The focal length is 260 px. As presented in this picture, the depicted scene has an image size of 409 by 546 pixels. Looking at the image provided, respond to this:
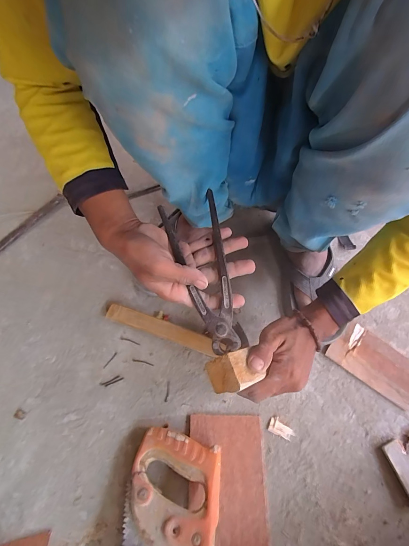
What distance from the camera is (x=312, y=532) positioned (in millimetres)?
337

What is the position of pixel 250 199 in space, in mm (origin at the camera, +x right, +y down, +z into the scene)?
(78, -124, 447)

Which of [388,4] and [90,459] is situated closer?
[388,4]

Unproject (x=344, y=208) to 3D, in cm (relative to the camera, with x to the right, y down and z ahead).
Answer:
(12.4, -5.7, 23.4)

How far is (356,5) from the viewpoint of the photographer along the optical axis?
0.440ft

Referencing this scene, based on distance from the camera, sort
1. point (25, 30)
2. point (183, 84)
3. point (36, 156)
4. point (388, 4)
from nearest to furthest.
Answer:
point (388, 4), point (183, 84), point (25, 30), point (36, 156)

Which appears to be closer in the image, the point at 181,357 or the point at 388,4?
the point at 388,4

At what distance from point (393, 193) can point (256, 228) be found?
406 mm

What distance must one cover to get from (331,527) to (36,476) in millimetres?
394

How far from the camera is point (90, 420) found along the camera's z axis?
391 millimetres

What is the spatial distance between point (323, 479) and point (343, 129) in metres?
0.43

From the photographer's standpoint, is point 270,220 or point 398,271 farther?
point 270,220

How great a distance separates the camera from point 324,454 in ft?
1.25

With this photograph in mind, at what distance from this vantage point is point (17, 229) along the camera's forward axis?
0.55 m

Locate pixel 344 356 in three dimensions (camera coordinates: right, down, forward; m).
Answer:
(0.232, 0.138, 0.439)

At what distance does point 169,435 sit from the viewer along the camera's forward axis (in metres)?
0.36

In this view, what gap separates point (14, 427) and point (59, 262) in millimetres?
280

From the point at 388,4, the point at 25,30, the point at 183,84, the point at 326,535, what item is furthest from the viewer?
the point at 326,535

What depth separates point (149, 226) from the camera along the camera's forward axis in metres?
0.32

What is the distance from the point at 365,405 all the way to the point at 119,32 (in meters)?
0.52

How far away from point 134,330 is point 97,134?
300 mm

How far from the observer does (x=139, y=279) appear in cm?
28.8

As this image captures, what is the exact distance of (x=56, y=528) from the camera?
1.088 ft
